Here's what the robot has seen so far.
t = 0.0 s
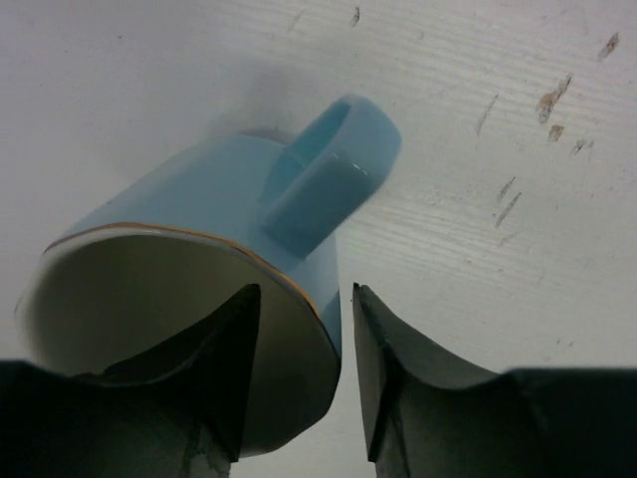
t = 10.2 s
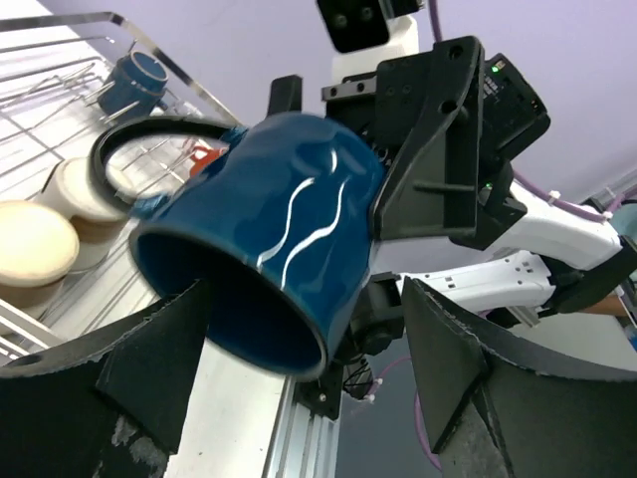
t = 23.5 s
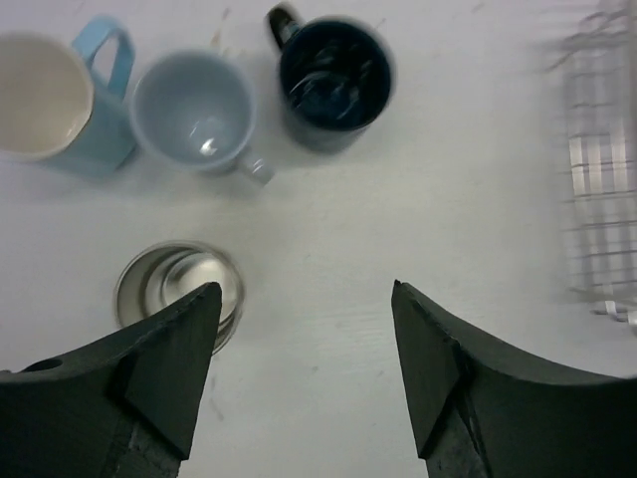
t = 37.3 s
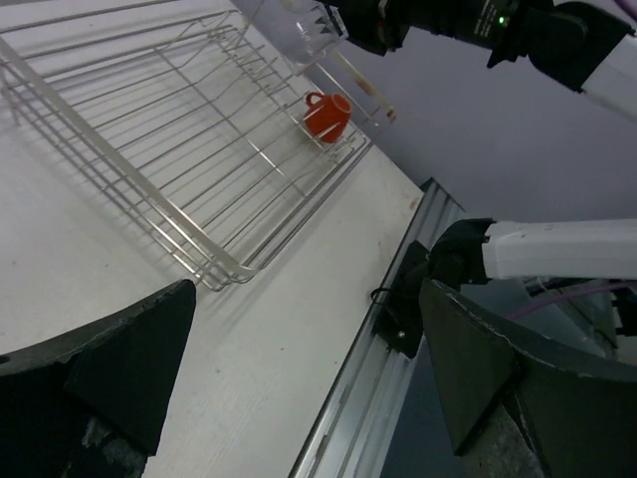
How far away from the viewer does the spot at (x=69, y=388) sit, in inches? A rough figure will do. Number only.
3
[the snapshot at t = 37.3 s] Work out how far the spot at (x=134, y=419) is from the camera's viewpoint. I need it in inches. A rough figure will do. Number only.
4
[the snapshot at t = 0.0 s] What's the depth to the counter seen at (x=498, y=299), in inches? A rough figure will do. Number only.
9
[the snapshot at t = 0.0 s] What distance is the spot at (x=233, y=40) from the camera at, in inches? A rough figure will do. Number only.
7
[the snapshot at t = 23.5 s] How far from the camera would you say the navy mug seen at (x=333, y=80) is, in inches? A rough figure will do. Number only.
14
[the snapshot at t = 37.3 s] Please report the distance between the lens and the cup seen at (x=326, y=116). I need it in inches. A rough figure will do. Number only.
23
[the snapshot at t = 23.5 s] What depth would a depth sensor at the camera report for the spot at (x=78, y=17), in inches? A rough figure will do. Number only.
14
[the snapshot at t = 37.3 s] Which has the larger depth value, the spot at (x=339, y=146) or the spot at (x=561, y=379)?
spot at (x=339, y=146)
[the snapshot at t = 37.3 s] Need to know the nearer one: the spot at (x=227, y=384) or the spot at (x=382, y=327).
spot at (x=227, y=384)
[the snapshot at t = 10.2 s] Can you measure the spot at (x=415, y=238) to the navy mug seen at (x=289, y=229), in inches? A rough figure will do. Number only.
3
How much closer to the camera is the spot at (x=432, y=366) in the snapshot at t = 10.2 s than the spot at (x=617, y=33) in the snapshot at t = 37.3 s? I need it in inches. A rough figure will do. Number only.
8
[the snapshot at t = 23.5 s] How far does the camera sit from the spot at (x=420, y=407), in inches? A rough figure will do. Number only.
5
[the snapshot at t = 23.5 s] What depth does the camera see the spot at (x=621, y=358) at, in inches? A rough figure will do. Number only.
16
